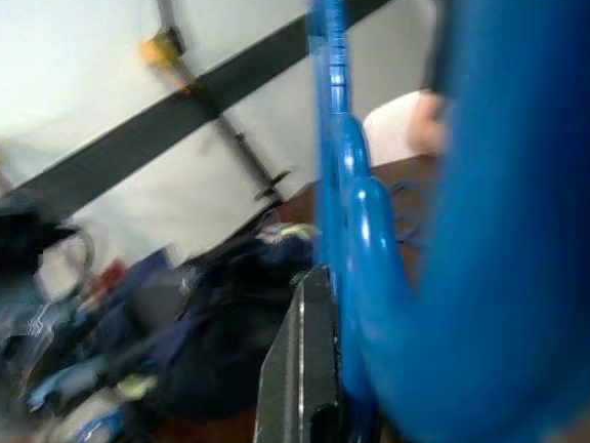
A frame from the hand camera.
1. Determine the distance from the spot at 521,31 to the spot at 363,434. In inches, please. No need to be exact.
Somewhere around 3 in.
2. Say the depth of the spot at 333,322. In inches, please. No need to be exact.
Estimated at 3 in.
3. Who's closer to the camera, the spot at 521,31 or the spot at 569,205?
The spot at 569,205 is closer to the camera.
